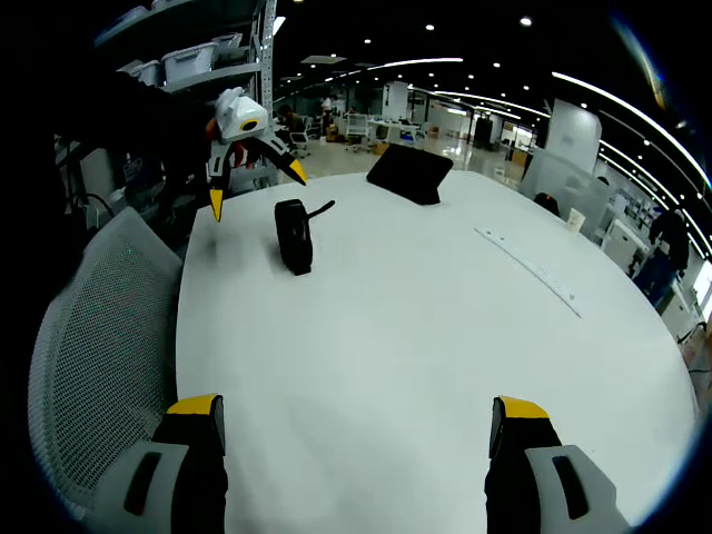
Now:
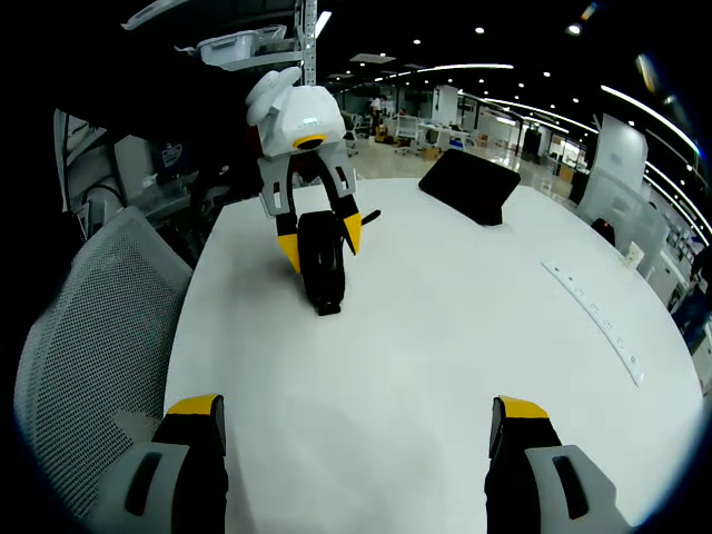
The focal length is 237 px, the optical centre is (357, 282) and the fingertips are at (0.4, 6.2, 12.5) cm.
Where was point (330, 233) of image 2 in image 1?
[301, 216]
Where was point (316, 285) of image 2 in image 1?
[292, 258]
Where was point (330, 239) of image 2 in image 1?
[300, 218]
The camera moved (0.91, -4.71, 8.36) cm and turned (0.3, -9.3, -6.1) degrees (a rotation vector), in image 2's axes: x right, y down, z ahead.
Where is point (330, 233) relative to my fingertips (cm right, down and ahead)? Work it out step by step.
In image 1: (301, 216)
Lens distortion: too large to triangulate
Depth ≈ 23.0 cm
Right of the camera ≈ -2.7 cm
Down from the camera ≈ -4.9 cm
Offset = (right, down, depth) − fingertips = (-2.7, -4.9, 23.0) − (0.4, 6.2, 12.5) = (-3.1, -11.1, 10.5) cm
Between the fingers? no
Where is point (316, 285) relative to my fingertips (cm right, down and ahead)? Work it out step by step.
In image 1: (292, 258)
Lens distortion: too large to triangulate
Depth ≈ 24.3 cm
Right of the camera = (x − centre x) × depth ÷ focal length = (316 − 357) × 24.3 ÷ 237 = -4.2 cm
Down from the camera = (y − centre y) × depth ÷ focal length = (285 − 282) × 24.3 ÷ 237 = 0.3 cm
Offset = (right, down, depth) − fingertips = (-4.2, 0.3, 24.3) − (0.4, 6.2, 12.5) = (-4.6, -5.9, 11.8) cm
Between the fingers? no
